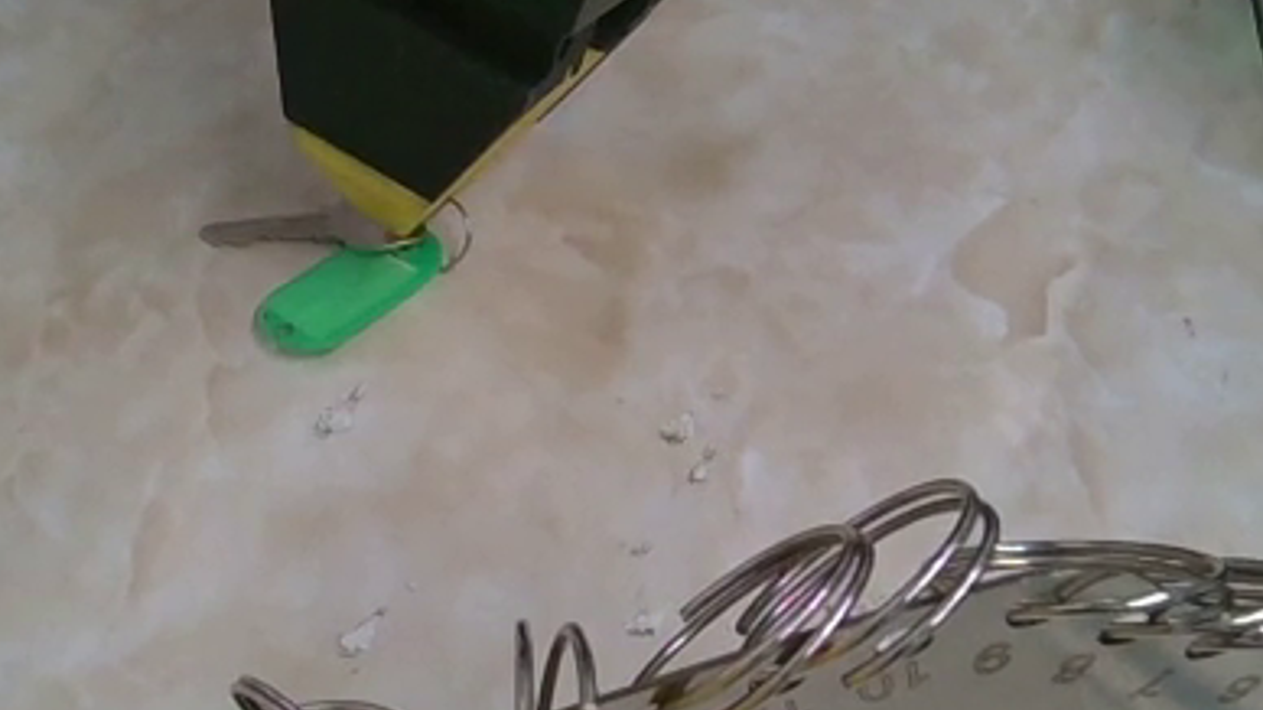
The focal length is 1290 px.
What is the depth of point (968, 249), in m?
0.313
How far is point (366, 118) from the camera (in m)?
0.253
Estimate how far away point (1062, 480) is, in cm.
27.1
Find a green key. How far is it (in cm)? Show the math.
Position in the image: (356, 288)
Edges: (271, 340), (438, 237)
Apparent span = sqrt((438 - 271)^2 + (340 - 237)^2) = 196 px
True span ≈ 4.5 cm
Distance = focal length * true span / apparent span = 1290 * 4.5 / 196 = 29.6 cm
